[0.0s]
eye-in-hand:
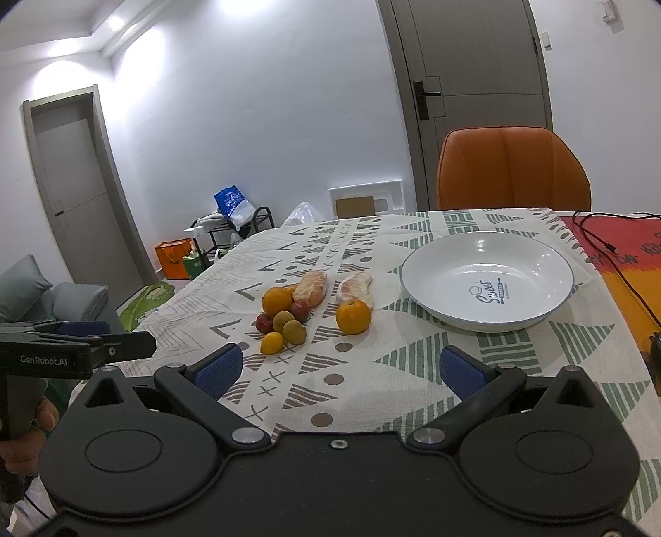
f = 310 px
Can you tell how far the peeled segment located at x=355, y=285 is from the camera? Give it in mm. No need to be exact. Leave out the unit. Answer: 393
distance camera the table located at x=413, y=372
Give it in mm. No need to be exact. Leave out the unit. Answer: 262
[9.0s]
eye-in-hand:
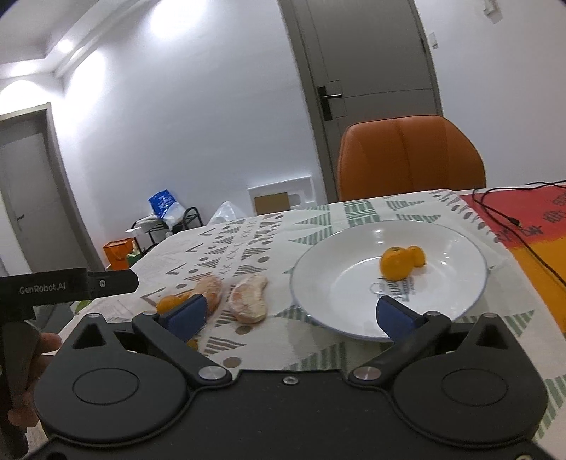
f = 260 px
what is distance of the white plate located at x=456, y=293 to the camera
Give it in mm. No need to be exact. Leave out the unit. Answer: 214
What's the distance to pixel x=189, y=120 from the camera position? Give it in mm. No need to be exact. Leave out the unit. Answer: 1699
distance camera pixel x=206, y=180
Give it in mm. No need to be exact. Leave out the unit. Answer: 1878
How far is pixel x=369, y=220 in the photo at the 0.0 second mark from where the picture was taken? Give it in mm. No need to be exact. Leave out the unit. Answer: 644
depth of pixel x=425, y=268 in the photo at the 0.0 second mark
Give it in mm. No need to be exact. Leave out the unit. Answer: 379
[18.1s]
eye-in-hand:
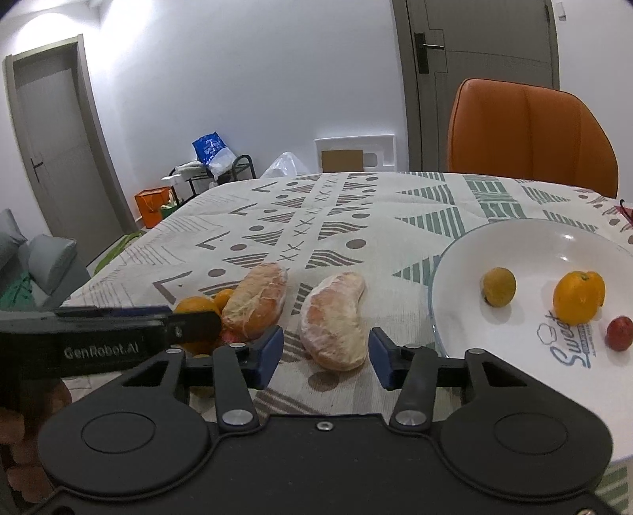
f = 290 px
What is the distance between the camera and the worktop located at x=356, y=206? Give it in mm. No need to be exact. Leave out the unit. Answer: 341
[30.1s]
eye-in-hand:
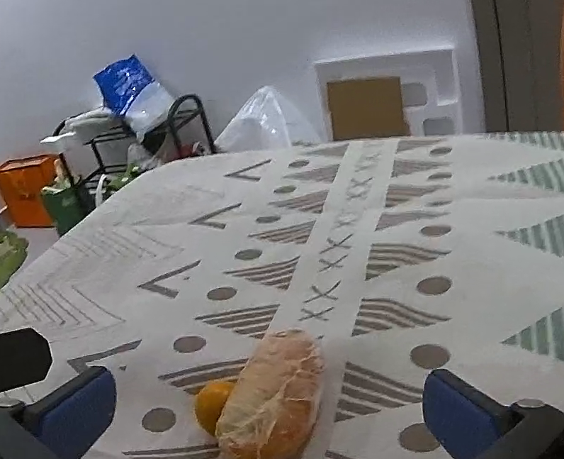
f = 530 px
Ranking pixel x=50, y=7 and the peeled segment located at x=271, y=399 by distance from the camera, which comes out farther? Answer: pixel x=50, y=7
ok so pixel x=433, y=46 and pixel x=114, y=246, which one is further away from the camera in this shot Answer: pixel x=433, y=46
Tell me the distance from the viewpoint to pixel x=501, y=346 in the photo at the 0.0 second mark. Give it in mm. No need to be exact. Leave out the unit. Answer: 262
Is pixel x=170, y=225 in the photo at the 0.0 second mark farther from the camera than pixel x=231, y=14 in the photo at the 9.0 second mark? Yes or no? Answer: Yes
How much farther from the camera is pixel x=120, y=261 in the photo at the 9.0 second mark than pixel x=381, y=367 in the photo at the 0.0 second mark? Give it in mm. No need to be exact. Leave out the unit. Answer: 1916
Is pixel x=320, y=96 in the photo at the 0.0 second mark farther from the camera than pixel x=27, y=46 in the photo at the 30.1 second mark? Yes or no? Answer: No
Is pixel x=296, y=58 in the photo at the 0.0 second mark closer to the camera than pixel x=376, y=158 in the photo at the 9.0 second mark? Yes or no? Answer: No
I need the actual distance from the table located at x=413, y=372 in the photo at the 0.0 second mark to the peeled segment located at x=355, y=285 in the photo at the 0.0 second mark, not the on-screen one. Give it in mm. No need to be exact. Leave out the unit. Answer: 157
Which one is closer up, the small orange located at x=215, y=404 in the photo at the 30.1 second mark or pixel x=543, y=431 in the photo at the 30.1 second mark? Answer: pixel x=543, y=431 in the photo at the 30.1 second mark
